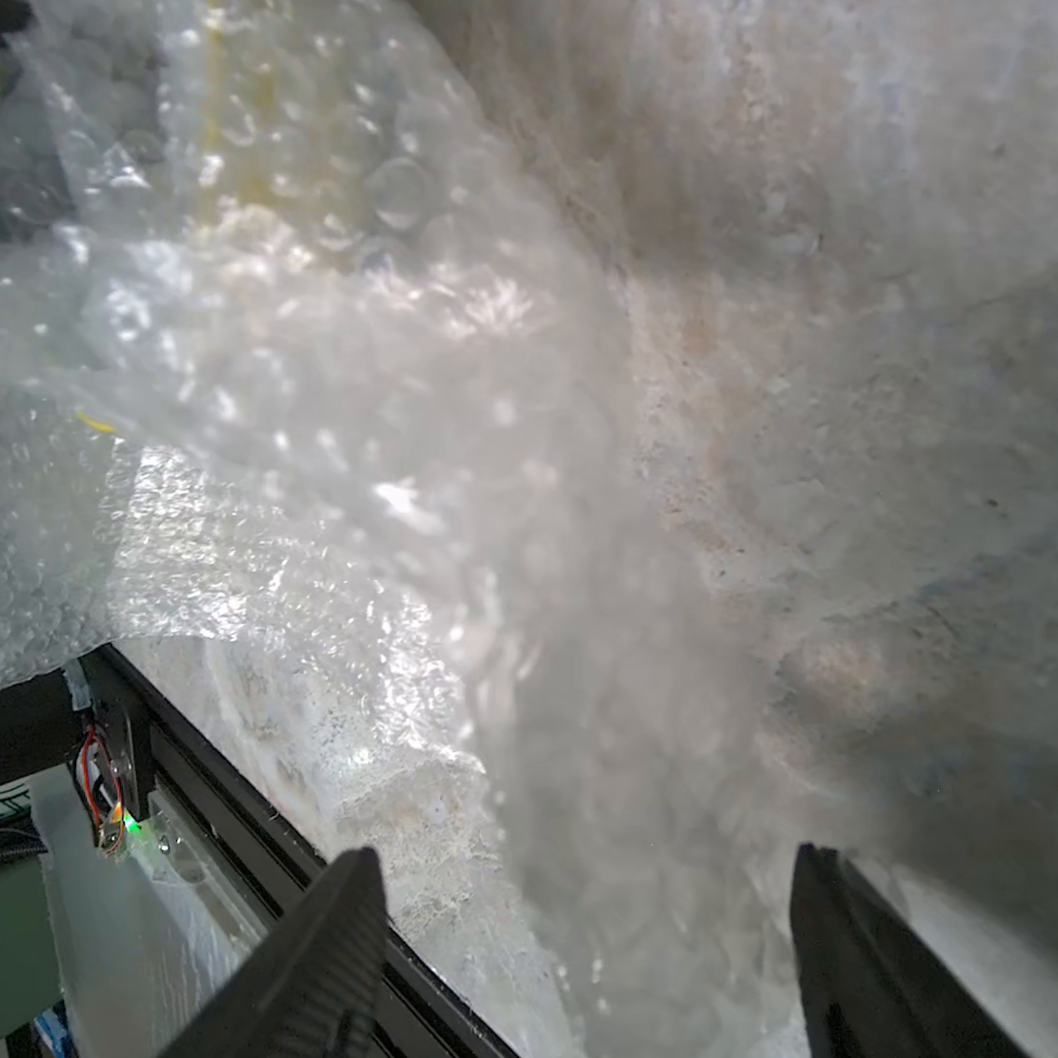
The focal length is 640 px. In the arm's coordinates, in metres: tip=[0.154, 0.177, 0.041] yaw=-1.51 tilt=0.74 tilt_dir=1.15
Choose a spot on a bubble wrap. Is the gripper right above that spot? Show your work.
Bubble wrap: pixel (248, 149)
Spot straight below the gripper: (701, 774)
Gap right in the picture ~ -0.049 m
Gap up in the picture ~ 0.102 m
Picture right, in the arm's axes = (cos(yaw), sin(yaw)) = (cos(-1.51), sin(-1.51)) = (0.061, -0.998)
Picture up, in the arm's axes = (-sin(yaw), cos(yaw)) = (0.998, 0.061)
Move = gap right * picture right + gap up * picture up = -0.049 * (0.061, -0.998) + 0.102 * (0.998, 0.061) = (0.099, 0.055) m
Goal = tip + move = (0.154, 0.177) + (0.099, 0.055) = (0.253, 0.232) m
Distance to move = sqrt(0.099**2 + 0.055**2) = 0.113 m
Lined up (within 0.02 m)? 0.113 >= 0.02, so no
